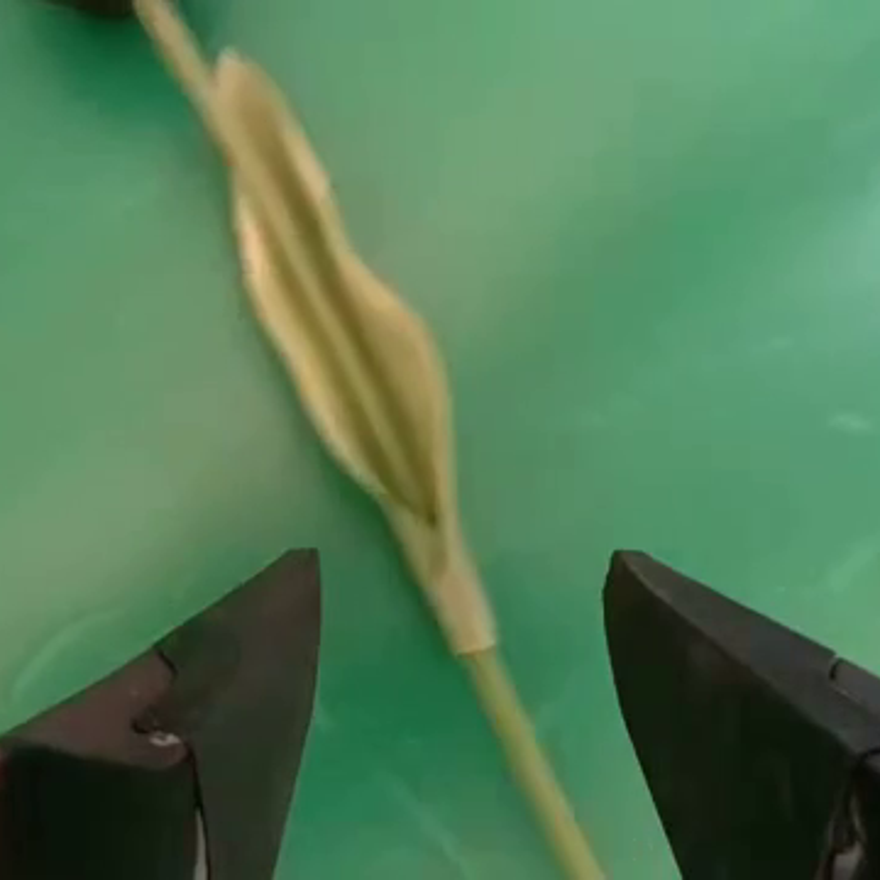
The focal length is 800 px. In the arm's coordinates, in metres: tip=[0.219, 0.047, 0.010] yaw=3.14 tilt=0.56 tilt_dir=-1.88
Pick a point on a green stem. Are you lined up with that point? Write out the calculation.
Green stem: at (431, 575)
Where the gripper would land: (392, 589)
Error right in the picture ≈ 0.007 m
Error up in the picture ≈ 0.003 m
Picture right, in the arm's axes = (cos(yaw), sin(yaw)) = (cos(3.14), sin(3.14)) = (-1.000, 0.002)
Picture up, in the arm's axes = (-sin(yaw), cos(yaw)) = (-0.002, -1.000)
Move = error right × picture right + error up × picture up = 0.007 × (-1.000, 0.002) + 0.003 × (-0.002, -1.000) = (-0.007, -0.003) m
New position = tip + move = (0.219, 0.047) + (-0.007, -0.003) = (0.212, 0.044) m
Length of the move = √((-0.007)² + (-0.003)²) = 0.008 m
Lined up (within 0.02 m)? 0.008 < 0.02, so yes
